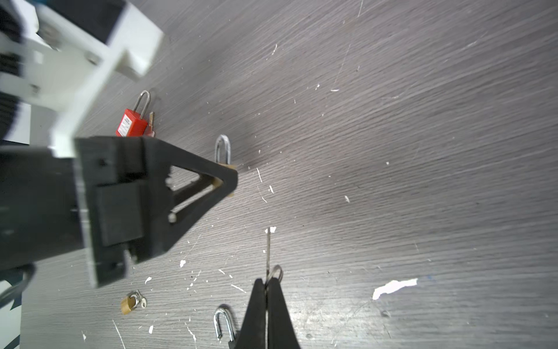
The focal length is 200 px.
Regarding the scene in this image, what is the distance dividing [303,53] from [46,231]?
0.776 ft

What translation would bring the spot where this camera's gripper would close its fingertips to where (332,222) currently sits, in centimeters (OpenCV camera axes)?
(6.1, -1.1, 8.4)

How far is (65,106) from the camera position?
102 mm

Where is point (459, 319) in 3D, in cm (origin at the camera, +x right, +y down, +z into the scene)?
(13.4, 9.2, 13.5)

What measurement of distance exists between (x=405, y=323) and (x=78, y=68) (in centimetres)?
26.2

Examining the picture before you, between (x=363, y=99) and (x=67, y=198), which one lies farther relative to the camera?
(x=363, y=99)

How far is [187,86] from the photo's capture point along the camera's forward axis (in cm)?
28.7

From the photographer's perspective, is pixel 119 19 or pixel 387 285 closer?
pixel 119 19

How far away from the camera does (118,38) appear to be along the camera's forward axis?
0.357ft

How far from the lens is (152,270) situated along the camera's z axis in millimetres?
282

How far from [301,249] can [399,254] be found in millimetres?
80

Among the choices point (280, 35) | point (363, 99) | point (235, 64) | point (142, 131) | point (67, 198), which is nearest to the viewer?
point (67, 198)

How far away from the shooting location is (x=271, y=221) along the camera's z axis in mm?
206

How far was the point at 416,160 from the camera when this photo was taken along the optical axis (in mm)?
155

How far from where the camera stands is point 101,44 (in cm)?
10.4

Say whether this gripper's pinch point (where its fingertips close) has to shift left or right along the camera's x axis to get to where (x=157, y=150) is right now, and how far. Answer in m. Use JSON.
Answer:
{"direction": "left", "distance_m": 0.061}

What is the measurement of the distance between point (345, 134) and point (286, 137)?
59 mm

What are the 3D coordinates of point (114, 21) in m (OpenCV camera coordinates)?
(-0.083, -0.080, 0.107)

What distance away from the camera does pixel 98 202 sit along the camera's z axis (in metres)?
0.085

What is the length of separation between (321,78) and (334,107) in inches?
1.29

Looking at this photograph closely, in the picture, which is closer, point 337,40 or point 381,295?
point 381,295

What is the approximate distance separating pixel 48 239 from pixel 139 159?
2.07 inches

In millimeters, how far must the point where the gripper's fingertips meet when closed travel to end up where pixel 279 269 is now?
110

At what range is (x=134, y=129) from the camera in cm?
31.2

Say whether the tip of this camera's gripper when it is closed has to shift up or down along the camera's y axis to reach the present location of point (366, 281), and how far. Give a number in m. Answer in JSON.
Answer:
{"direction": "down", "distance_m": 0.031}

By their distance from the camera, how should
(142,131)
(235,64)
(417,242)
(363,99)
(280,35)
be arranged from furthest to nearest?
1. (142,131)
2. (235,64)
3. (280,35)
4. (363,99)
5. (417,242)

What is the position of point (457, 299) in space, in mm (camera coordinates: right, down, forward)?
(134, 80, 136)
